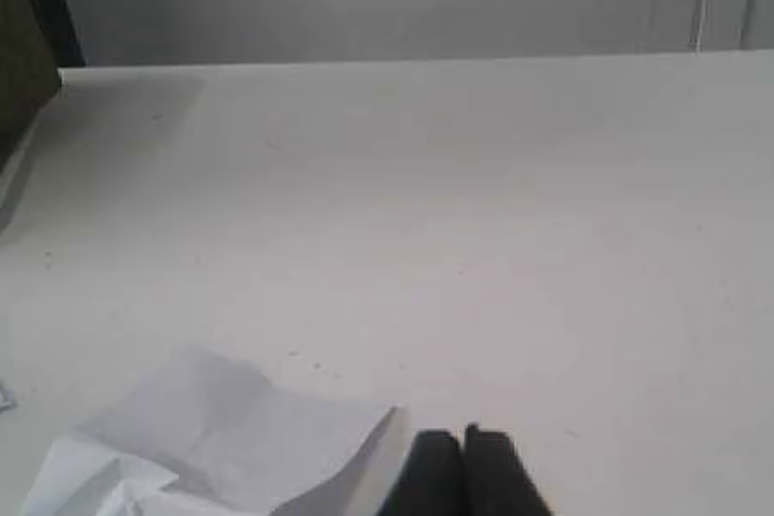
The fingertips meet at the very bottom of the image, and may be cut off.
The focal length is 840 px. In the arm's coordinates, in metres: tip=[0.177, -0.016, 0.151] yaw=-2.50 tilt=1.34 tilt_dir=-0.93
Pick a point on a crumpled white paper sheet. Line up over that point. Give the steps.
Crumpled white paper sheet: at (179, 503)
Spot straight below the gripper: below the image
Gap right in the image: about -0.096 m
Gap up in the image: about 0.119 m
Image right, in the arm's axes = (cos(yaw), sin(yaw)) = (cos(-2.50), sin(-2.50)) = (-0.801, -0.598)
Image up, in the arm's axes = (-sin(yaw), cos(yaw)) = (0.598, -0.801)
Move = gap right * image right + gap up * image up = -0.096 * (-0.801, -0.598) + 0.119 * (0.598, -0.801) = (0.148, -0.038) m
Target = tip + move = (0.177, -0.016) + (0.148, -0.038) = (0.325, -0.054) m
Distance to move = sqrt(0.148^2 + (-0.038)^2) = 0.153 m
Lined up before moving (within 0.02 m)? 0.153 >= 0.02, so no
